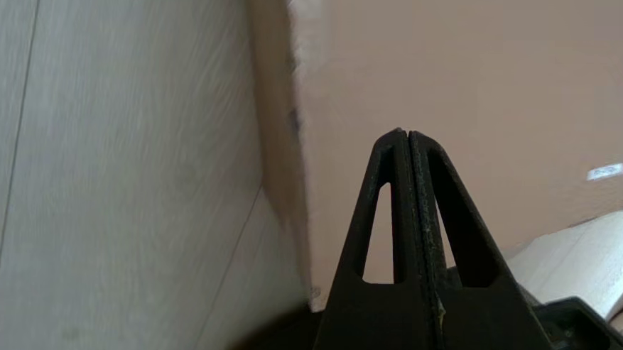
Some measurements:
| camera-nearest of the spot at pixel (183, 243) and the spot at pixel (223, 78) | spot at pixel (223, 78) |
| lens-to-spot at pixel (406, 73) distance (centimeters) | 29.4 |
| dist the spot at pixel (406, 73) to the spot at pixel (17, 303) (centimeters) | 41.4 |
| depth reading for the spot at pixel (42, 230) (centimeters) | 42.9 |
| the spot at pixel (376, 130) depth from viewpoint (centimeters) | 30.7 |
| estimated 3D distance, the spot at pixel (42, 230) to the spot at pixel (376, 130) (centimeters) | 31.0 |
| viewer distance to the spot at pixel (17, 303) (centimeters) | 46.3 |
| depth reading for the spot at pixel (204, 76) (centimeters) | 39.3 |
